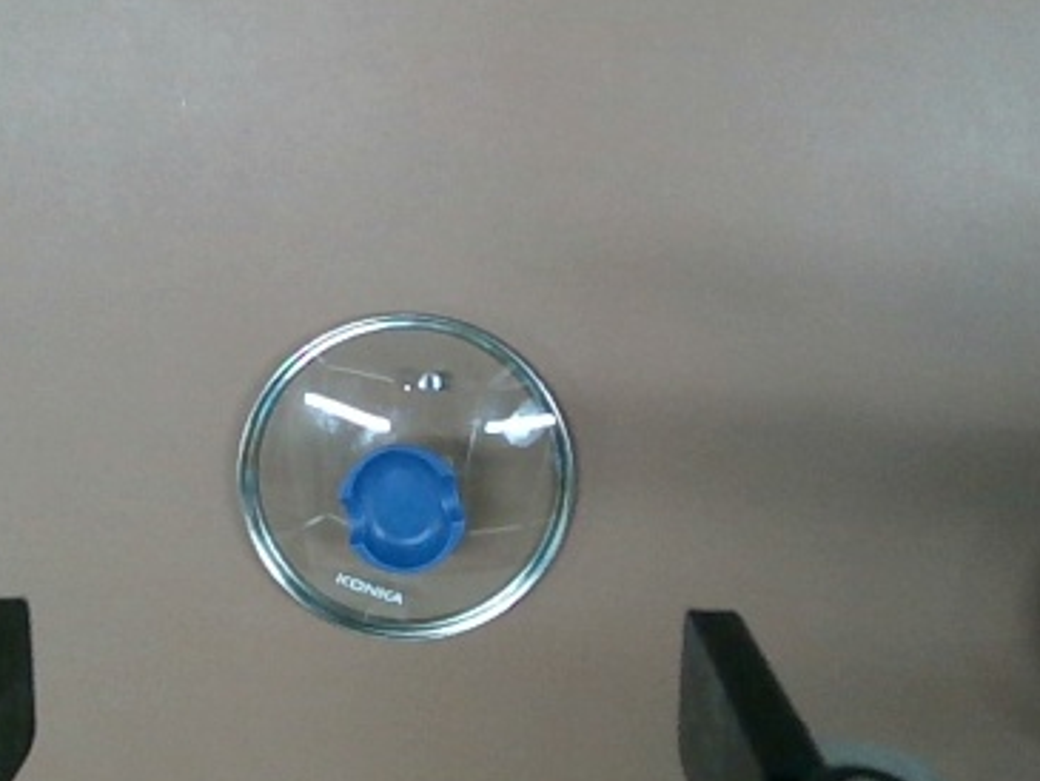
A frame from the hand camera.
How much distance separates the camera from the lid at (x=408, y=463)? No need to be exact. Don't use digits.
Five hundred twenty-four millimetres
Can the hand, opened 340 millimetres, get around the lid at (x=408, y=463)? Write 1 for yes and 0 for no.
1
